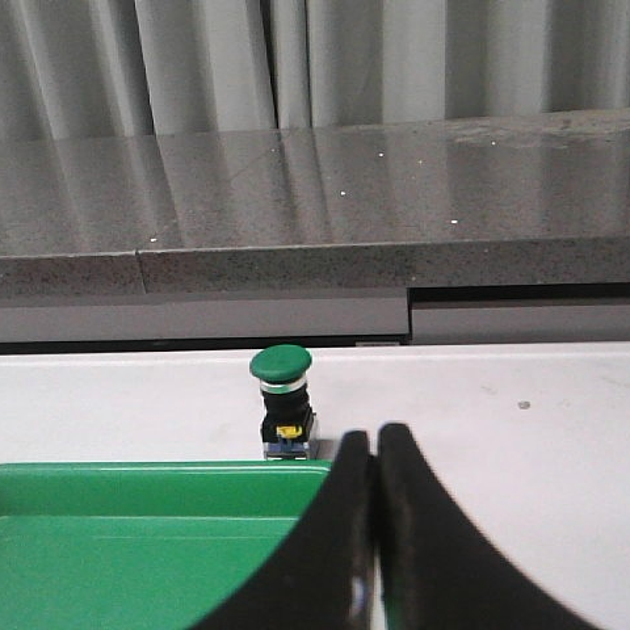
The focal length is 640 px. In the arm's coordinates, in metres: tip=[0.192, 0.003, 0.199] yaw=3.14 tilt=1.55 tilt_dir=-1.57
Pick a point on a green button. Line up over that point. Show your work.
Green button: pixel (278, 364)
Where the gripper would land: below the picture
Gap right in the picture ≈ -0.068 m
Gap up in the picture ≈ 0.255 m
Picture right, in the arm's axes = (cos(yaw), sin(yaw)) = (cos(3.14), sin(3.14)) = (-1.000, 0.002)
Picture up, in the arm's axes = (-sin(yaw), cos(yaw)) = (-0.002, -1.000)
Move = gap right × picture right + gap up × picture up = -0.068 × (-1.000, 0.002) + 0.255 × (-0.002, -1.000) = (0.067, -0.255) m
Target = tip + move = (0.192, 0.003) + (0.067, -0.255) = (0.259, -0.252) m
Length of the move = √(0.067² + (-0.255)²) = 0.264 m
Lined up before moving (within 0.02 m)? 0.264 ≥ 0.02, so no
